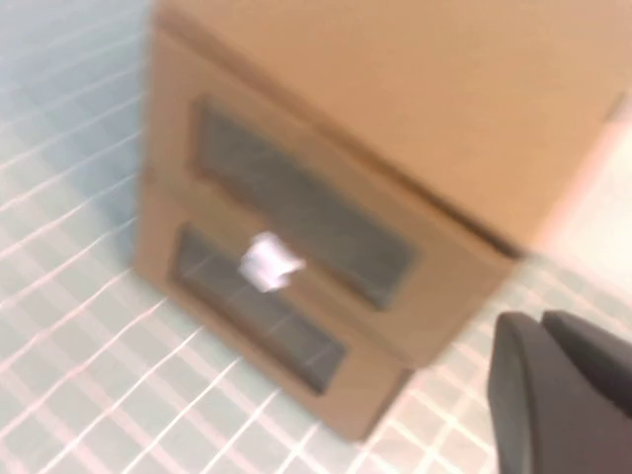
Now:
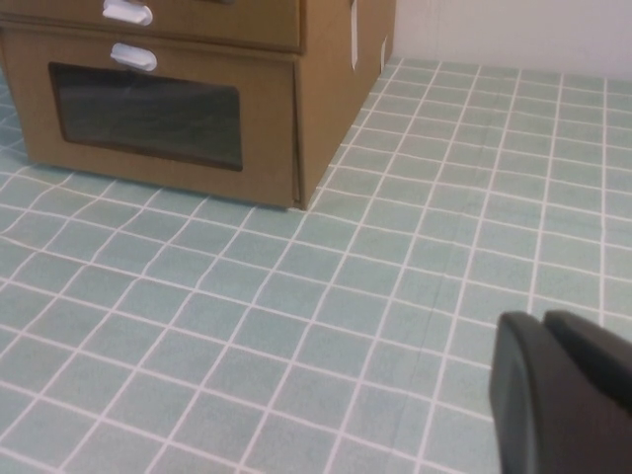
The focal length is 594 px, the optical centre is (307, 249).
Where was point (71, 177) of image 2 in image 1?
[164, 302]
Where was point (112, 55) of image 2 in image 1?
[244, 261]
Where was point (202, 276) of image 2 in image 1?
out of view
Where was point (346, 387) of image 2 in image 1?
out of view
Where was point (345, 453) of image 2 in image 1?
out of view
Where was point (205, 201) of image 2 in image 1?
[276, 394]
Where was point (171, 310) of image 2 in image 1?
out of view
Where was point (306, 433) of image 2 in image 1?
out of view
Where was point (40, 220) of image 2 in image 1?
[122, 357]
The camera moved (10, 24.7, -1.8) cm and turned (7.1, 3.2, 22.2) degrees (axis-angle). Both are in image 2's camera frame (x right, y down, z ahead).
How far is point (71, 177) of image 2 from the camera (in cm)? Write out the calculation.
Match in image 1: (164, 302)
Lens distortion: small
Corrected for the turn = (164, 302) rotated by (-7.1, -3.2, -22.2) degrees = (172, 436)
Disparity in y = 436 − 177 = 259 px
Pixels from centre = 436 − 249 = 187 px
Depth = (focal length × move down − pixels from centre × move ahead) / disparity = (594 × 24.7 − 187 × (-1.8)) / 259 = (14671.8 − (-336.6)) / 259 = 15008.4 / 259 = 57.9 cm
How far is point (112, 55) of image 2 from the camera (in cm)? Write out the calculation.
Match in image 1: (244, 261)
Lens distortion: small
Corrected for the turn = (244, 261) rotated by (-7.1, -3.2, -22.2) degrees = (234, 364)
Disparity in y = 364 − 55 = 309 px
Pixels from centre = 364 − 249 = 115 px
Depth = (focal length × move down − pixels from centre × move ahead) / disparity = (594 × 24.7 − 115 × (-1.8)) / 309 = (14671.8 − (-207)) / 309 = 14878.8 / 309 = 48.2 cm
